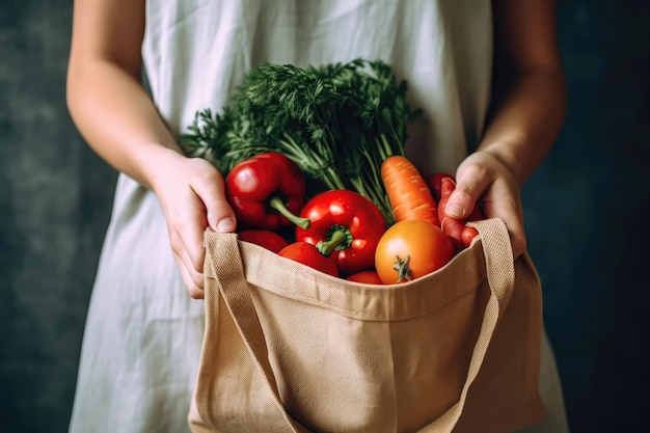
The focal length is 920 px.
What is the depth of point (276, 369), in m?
0.818
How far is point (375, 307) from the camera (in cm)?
76.5
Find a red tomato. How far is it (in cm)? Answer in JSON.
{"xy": [411, 251], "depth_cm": 79.7}
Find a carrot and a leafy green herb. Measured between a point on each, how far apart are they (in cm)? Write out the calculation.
Carrot: pixel (408, 191), depth ~ 90.5 cm
Leafy green herb: pixel (312, 124), depth ~ 92.3 cm
Gap across the image ~ 11.7 cm
Depth gap = 92.3 - 90.5 = 1.8 cm
Straight-line distance = sqrt(gap across the image**2 + depth gap**2) = sqrt(11.7**2 + 1.8**2) = 11.8 cm
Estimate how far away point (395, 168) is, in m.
0.926
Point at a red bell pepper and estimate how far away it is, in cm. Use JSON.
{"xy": [344, 228], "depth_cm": 86.8}
